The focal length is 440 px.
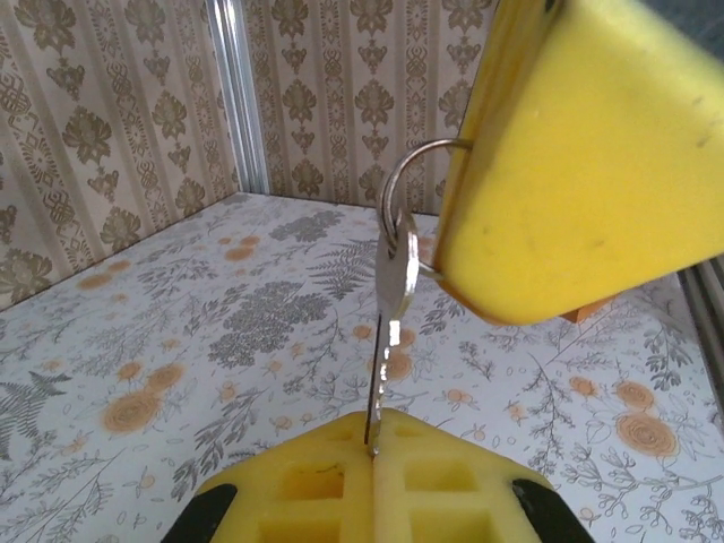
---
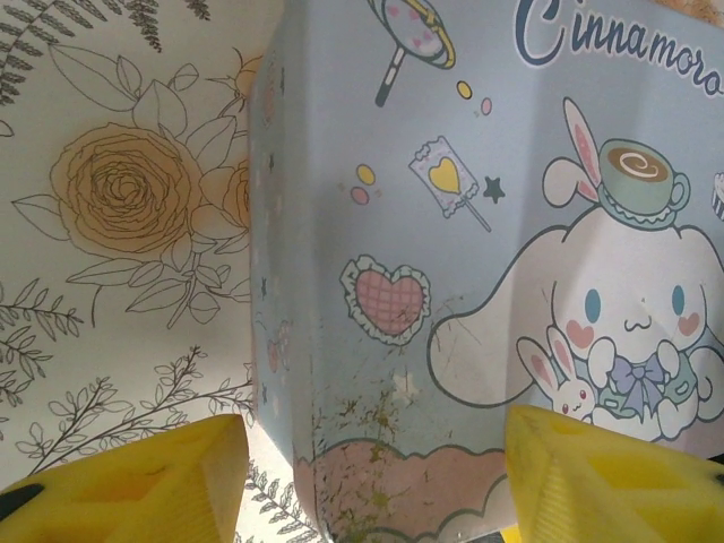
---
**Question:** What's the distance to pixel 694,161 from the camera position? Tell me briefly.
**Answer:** From the lens, pixel 694,161 is about 0.127 meters away.

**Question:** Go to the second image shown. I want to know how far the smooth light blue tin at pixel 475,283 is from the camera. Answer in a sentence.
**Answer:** The camera depth at the smooth light blue tin at pixel 475,283 is 0.093 meters.

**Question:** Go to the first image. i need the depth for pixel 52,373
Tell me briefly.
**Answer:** The z-distance from the camera to pixel 52,373 is 0.406 meters.

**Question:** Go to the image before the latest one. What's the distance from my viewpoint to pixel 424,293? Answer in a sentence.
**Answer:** The distance between the camera and pixel 424,293 comes out to 0.497 meters.

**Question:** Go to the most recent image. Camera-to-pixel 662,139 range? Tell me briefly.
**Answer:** The depth of pixel 662,139 is 0.121 meters.

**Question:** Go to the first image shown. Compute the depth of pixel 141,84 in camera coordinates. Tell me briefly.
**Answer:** The range from the camera to pixel 141,84 is 0.631 meters.

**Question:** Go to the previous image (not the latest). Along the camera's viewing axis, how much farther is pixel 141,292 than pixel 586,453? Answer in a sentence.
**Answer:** Subtracting the depth of pixel 586,453 from that of pixel 141,292 gives 0.220 meters.

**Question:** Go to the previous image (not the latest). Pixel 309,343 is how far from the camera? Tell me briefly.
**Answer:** The camera sees pixel 309,343 at a depth of 0.430 meters.

